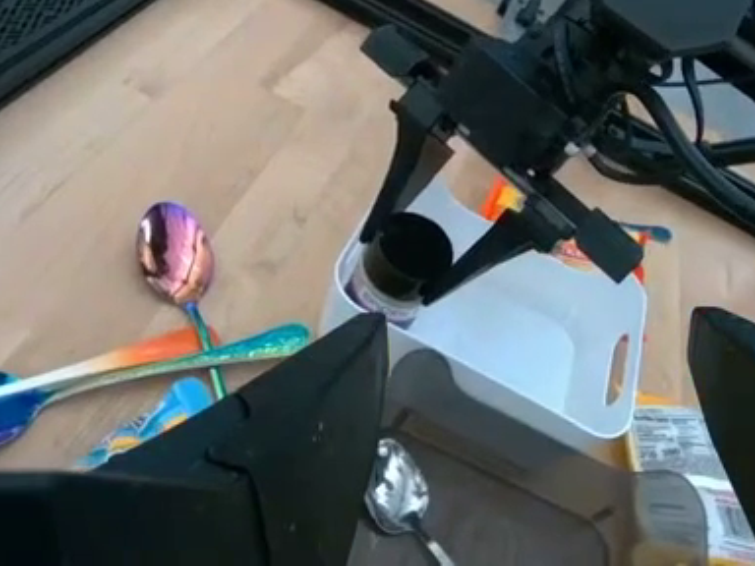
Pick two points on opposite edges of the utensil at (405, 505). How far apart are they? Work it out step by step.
Real size ≈ 3.2 cm
Opposite edges: (372, 517), (428, 498)
Size in pixels = √((428 - 372)² + (517 - 498)²) = 59 px
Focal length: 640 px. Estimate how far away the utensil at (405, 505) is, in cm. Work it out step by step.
Distance = focal length × real size / size in pixels = 640 × 3.2 / 59 = 34.7 cm
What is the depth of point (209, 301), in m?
0.391
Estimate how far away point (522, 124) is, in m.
0.277
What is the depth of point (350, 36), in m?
0.625
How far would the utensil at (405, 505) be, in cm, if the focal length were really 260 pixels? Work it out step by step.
Distance = focal length × real size / size in pixels = 260 × 3.2 / 59 = 14.1 cm
